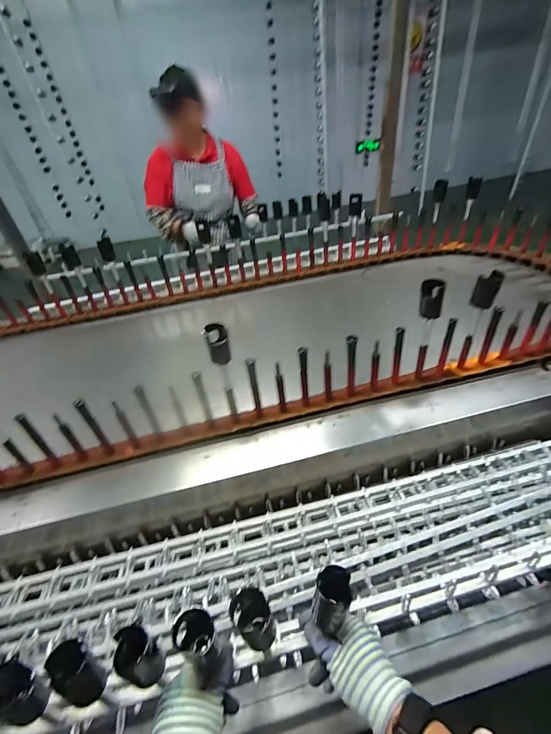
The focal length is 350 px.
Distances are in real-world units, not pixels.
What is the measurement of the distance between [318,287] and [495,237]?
25.37 inches

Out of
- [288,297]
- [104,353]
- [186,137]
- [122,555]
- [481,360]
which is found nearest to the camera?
[122,555]

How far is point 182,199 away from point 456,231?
3.773ft

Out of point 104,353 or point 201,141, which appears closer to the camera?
point 104,353

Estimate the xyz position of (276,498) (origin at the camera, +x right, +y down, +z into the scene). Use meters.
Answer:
(0.003, 0.282, 0.738)

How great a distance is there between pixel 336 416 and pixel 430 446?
24.2 cm

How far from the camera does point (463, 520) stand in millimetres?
648

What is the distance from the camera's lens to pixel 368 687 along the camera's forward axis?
365mm

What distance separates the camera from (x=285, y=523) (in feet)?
2.287

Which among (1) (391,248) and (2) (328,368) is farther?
(1) (391,248)

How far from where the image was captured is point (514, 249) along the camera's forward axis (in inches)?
47.42

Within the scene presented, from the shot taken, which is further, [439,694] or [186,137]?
[186,137]

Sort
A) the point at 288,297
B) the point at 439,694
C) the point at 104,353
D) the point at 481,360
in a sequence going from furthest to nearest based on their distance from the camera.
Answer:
the point at 288,297 > the point at 104,353 > the point at 481,360 > the point at 439,694

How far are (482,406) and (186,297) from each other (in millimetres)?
955

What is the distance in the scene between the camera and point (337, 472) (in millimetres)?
773

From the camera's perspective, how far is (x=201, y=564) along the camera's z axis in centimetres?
63.1

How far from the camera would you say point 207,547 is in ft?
2.224

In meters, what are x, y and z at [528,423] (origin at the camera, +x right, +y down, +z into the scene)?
(0.580, 0.130, 0.791)

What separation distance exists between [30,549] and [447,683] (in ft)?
2.607

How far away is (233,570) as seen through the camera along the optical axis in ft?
2.095

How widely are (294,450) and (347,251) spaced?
2.776 ft

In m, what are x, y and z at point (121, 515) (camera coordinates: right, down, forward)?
(-0.325, 0.313, 0.729)

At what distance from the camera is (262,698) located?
54.8 centimetres
